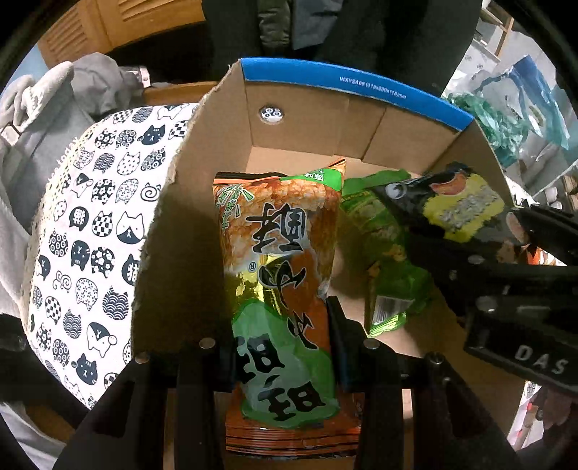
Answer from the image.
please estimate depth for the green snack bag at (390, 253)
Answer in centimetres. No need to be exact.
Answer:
14 centimetres
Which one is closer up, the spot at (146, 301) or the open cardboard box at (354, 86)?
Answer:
the spot at (146, 301)
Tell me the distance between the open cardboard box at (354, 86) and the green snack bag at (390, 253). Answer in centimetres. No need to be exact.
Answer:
14 centimetres
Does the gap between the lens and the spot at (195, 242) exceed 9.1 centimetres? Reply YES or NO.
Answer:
YES
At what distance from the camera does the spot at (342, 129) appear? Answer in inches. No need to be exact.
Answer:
8 inches
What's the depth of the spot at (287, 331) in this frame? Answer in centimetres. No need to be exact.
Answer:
7 centimetres
